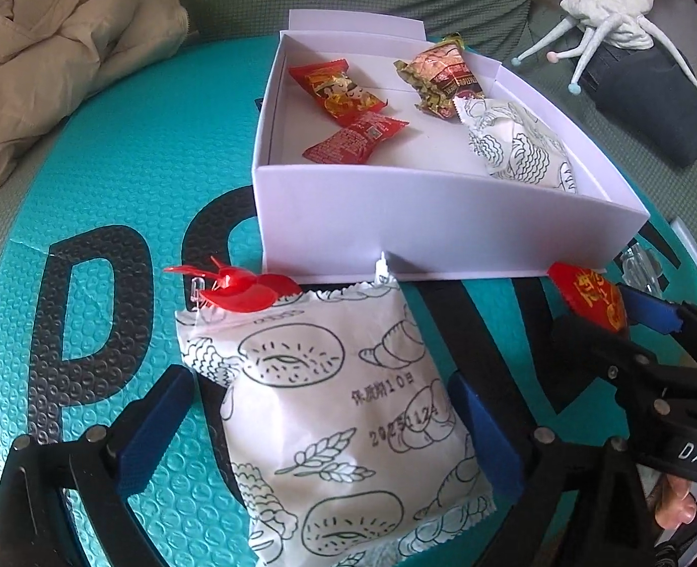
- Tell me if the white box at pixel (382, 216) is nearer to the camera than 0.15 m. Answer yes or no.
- Yes
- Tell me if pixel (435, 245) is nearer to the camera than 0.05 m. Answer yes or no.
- No
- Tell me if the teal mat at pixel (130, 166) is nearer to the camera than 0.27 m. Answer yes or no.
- Yes
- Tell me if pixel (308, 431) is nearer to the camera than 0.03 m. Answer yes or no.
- No
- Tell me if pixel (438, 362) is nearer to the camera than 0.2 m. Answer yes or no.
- Yes
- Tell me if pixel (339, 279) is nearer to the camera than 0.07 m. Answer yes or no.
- No
